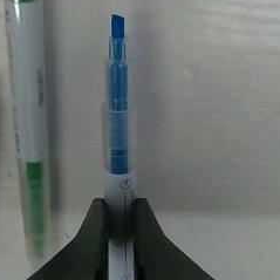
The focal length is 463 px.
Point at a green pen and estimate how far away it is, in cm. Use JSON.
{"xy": [25, 93], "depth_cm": 13.2}
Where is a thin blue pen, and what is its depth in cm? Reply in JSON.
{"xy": [116, 110], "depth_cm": 13.0}
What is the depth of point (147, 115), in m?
0.140
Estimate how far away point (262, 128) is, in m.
0.142
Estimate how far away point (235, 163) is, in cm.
14.9
